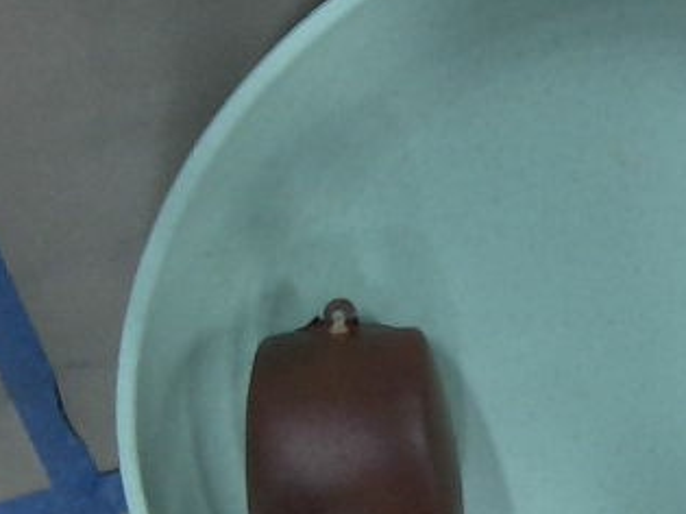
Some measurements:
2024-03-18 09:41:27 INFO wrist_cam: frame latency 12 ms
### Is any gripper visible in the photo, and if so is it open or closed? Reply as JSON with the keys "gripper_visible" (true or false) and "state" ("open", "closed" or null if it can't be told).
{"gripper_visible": false, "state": null}

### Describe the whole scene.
A pale green, round-edged dish or plate fills most of the view, resting on a grey surface. A smooth dark brown object with a small nub at its top end sits on it, cut off by the bottom of the photo. Strips of blue tape are visible on the surface at the lower left.

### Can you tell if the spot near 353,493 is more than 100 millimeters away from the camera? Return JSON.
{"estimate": true}

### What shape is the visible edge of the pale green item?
Curved, like part of a circle

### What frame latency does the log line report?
The log line reports a frame latency of 12 ms.

